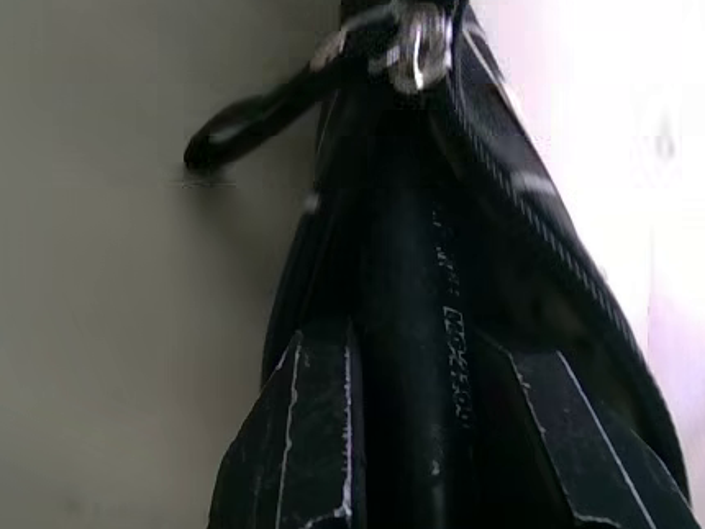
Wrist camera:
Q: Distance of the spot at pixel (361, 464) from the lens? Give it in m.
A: 0.062 meters
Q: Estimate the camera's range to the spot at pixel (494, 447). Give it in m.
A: 0.074 meters
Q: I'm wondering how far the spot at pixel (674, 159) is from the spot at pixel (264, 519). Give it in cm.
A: 36.6 centimeters
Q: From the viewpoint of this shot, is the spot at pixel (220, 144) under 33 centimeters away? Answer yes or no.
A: Yes
